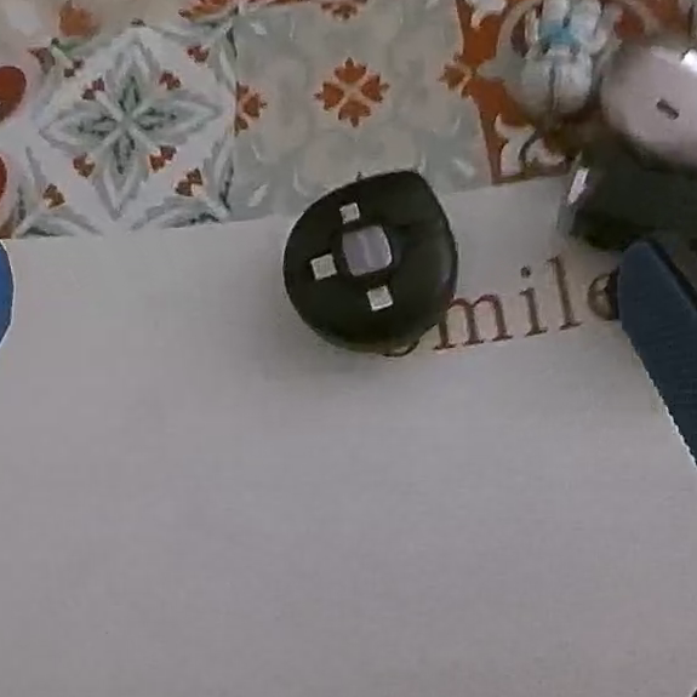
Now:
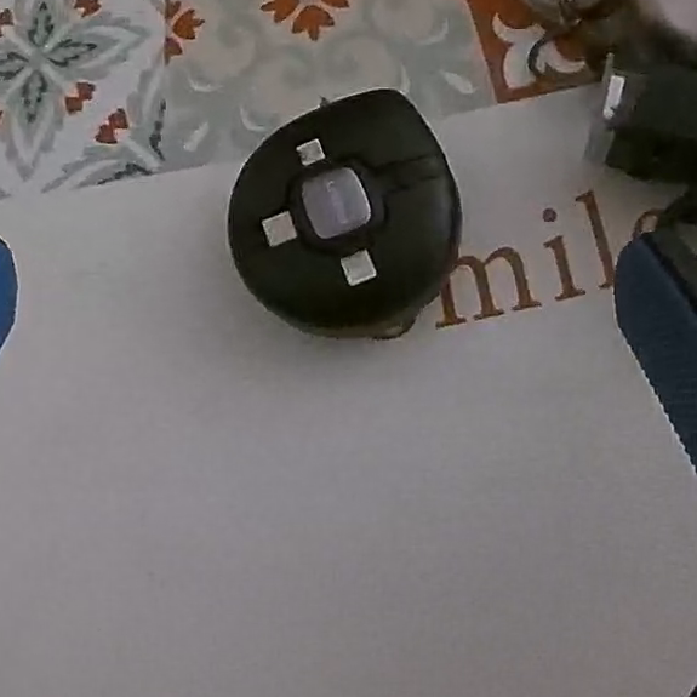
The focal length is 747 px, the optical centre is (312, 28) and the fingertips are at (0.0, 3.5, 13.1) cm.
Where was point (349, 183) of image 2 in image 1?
[377, 236]
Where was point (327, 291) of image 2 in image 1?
[356, 315]
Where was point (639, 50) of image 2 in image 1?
[605, 150]
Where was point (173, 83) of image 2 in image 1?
[241, 152]
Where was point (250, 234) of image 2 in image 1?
[300, 270]
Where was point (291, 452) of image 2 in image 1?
[318, 438]
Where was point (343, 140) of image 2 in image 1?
[373, 204]
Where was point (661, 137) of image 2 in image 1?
[612, 218]
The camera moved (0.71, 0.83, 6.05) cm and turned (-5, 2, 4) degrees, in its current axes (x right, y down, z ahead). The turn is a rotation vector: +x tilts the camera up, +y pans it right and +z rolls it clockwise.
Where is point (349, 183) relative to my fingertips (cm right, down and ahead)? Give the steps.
In image 1: (377, 236)
Lens distortion: too large to triangulate
Estimated depth ≈ 16.3 cm
Right of the camera = (x - centre x) * depth / focal length = (349 - 312) * 16.3 / 747 = 0.8 cm
Down from the camera = (y - centre y) * depth / focal length = (183 - 28) * 16.3 / 747 = 3.4 cm
From the fingertips = (right, down, depth) - fingertips = (0.8, 3.4, 16.3) - (0.0, 3.5, 13.1) = (0.8, -0.1, 3.2) cm
Is that point where the fingertips would close? no
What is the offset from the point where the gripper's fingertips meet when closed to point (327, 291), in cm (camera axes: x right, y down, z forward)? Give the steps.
In image 1: (356, 315)
Lens distortion: too large to triangulate
Estimated depth ≈ 15.3 cm
Right of the camera ≈ 0.3 cm
Down from the camera ≈ 5.6 cm
From the fingertips = (right, down, depth) - fingertips = (0.3, 5.6, 15.3) - (0.0, 3.5, 13.1) = (0.3, 2.1, 2.2) cm
Is that point where the fingertips would close? no
